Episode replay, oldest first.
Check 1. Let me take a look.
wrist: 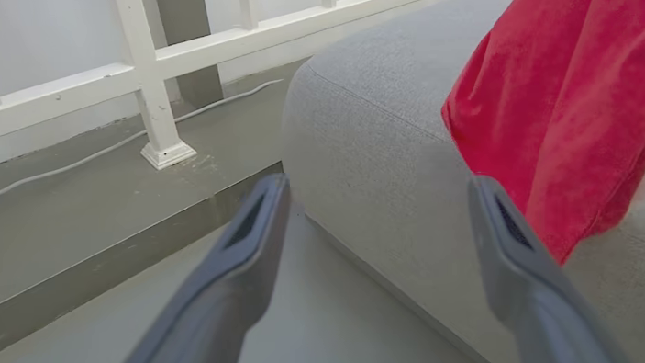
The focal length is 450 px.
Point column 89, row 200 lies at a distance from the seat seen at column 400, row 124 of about 21.3 inches.
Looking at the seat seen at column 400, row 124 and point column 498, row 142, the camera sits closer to point column 498, row 142.
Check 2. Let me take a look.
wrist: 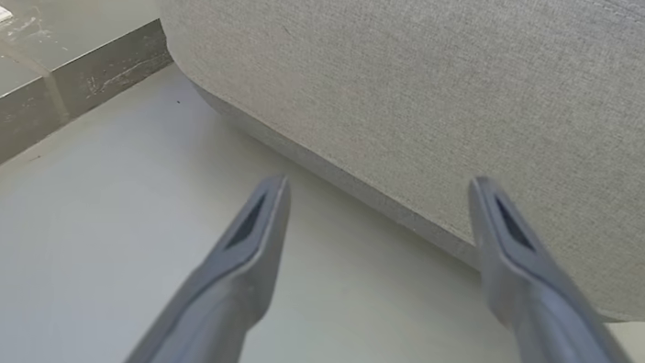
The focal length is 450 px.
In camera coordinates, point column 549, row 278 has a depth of 3.0 inches.
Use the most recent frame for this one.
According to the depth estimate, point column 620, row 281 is 12.4 inches from the camera.
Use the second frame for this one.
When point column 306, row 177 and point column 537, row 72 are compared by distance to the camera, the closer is point column 537, row 72.
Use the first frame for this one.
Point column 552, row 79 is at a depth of 11.4 inches.
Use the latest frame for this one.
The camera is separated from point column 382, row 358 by 16.1 inches.
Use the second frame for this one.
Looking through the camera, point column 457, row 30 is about 10.7 inches away.
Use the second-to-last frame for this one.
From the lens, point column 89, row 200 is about 29.4 inches away.
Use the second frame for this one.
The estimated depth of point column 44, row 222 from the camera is 18.0 inches.
